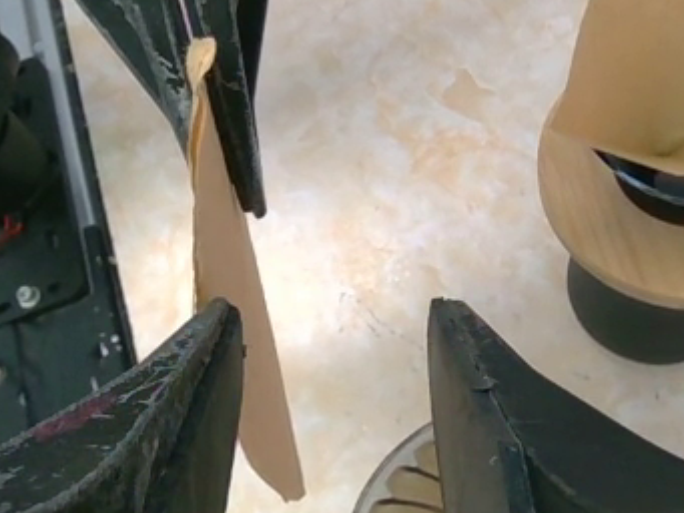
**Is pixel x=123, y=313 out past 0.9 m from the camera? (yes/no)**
No.

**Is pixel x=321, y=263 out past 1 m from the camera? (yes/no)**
No.

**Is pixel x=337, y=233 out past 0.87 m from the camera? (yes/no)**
No.

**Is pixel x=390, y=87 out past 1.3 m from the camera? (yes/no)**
No.

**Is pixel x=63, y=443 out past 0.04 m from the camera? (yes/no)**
Yes.

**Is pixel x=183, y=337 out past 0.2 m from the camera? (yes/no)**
No.

